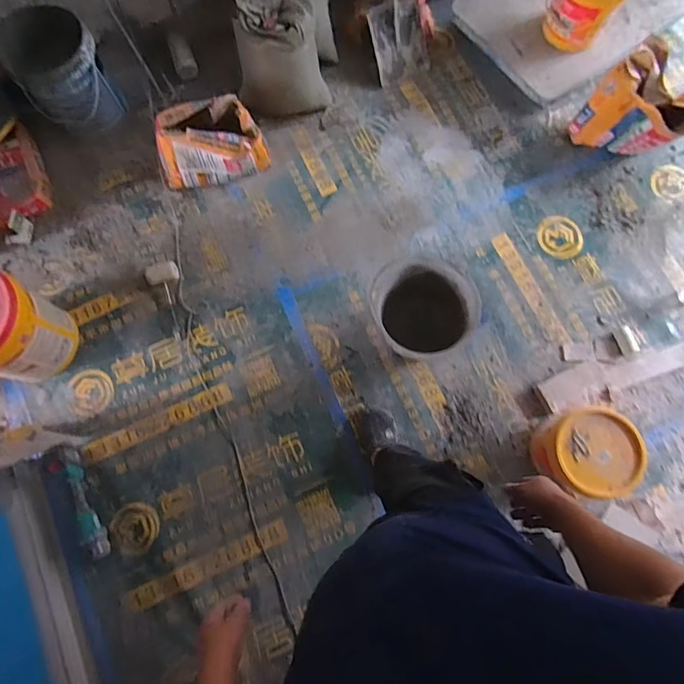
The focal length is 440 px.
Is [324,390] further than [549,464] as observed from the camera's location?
Yes

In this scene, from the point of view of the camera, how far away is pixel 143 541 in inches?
54.49

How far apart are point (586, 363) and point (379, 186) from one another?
97.7 centimetres

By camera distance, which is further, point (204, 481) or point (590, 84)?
point (590, 84)

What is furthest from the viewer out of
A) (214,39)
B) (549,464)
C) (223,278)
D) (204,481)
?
(214,39)

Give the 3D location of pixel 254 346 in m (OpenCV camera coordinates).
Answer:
(-0.310, 0.015, 1.547)

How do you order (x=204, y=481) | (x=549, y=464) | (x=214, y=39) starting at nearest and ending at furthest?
(x=549, y=464)
(x=204, y=481)
(x=214, y=39)

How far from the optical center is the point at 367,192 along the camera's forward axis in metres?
1.673

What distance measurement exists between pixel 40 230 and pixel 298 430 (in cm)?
125.6

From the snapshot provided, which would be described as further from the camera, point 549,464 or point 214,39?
point 214,39

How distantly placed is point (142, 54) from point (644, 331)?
6.823 feet

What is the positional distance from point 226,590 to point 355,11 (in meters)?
2.157

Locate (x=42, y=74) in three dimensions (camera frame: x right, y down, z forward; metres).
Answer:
(-1.075, -0.962, 1.575)

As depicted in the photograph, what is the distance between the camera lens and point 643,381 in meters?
1.486

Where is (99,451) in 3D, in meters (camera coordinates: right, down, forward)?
(-0.807, 0.366, 1.462)

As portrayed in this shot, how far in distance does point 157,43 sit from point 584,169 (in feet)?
5.912

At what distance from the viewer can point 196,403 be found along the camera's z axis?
1.502m

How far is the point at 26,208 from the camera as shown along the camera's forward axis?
1671 mm

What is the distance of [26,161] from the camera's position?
1.682 meters

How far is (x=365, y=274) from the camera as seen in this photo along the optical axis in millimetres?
1577

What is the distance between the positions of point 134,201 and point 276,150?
0.591 meters

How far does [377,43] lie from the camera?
1.717m

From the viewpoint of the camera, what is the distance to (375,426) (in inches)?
57.09
